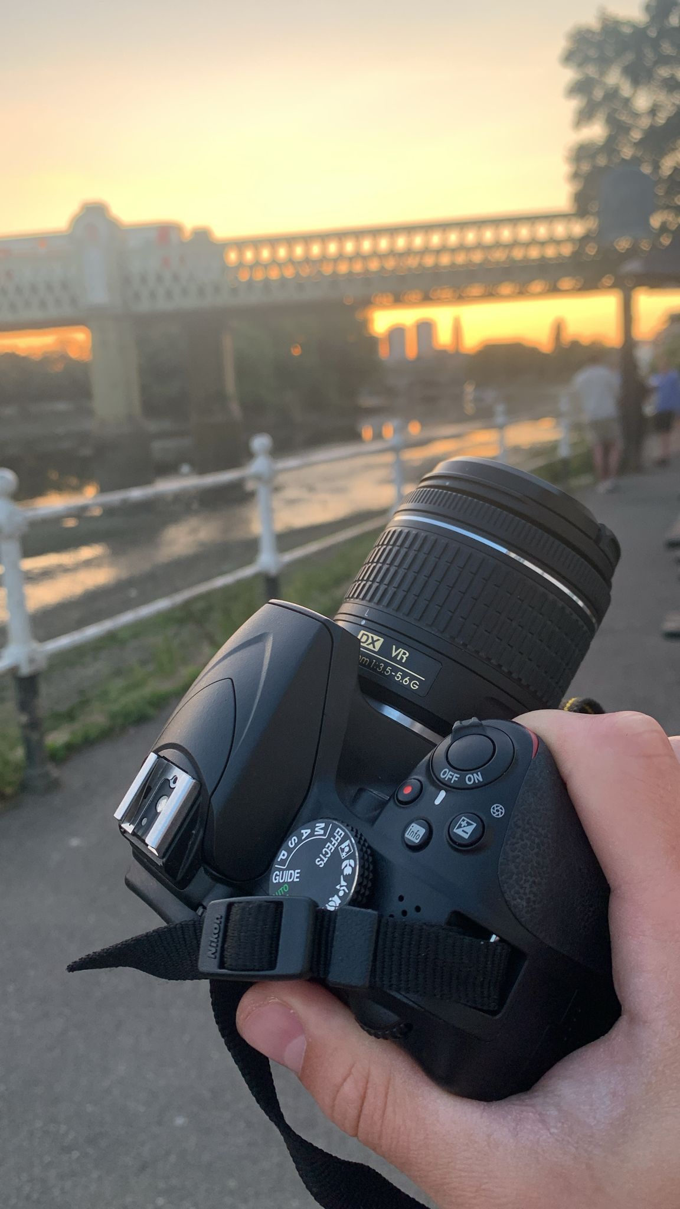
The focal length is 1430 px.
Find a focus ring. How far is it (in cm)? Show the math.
Location: (476, 607)
Endpoints: (369, 554), (579, 660)
Apparent span = √((579 − 369)² + (660 − 554)²) = 235 px
True span ≈ 6.1 cm
Distance = focal length × true span / apparent span = 1430 × 6.1 / 235 = 37.1 cm
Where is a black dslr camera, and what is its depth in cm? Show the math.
Location: (402, 787)
Endpoints: (373, 1029), (445, 463)
Apparent span = √((445 − 373)² + (1029 − 463)²) = 571 px
True span ≈ 13.1 cm
Distance = focal length × true span / apparent span = 1430 × 13.1 / 571 = 32.8 cm
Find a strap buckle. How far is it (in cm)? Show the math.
Location: (285, 946)
Endpoints: (201, 946), (313, 934)
Apparent span = √((313 − 201)² + (946 − 934)²) = 113 px
True span ≈ 2.4 cm
Distance = focal length × true span / apparent span = 1430 × 2.4 / 113 = 30.4 cm
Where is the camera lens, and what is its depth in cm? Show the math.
Location: (480, 594)
Endpoints: (374, 698), (575, 499)
Apparent span = √((575 − 374)² + (698 − 499)²) = 283 px
True span ≈ 7.4 cm
Distance = focal length × true span / apparent span = 1430 × 7.4 / 283 = 37.4 cm
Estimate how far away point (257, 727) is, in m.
0.331
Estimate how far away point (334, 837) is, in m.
0.323
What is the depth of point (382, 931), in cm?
30.2
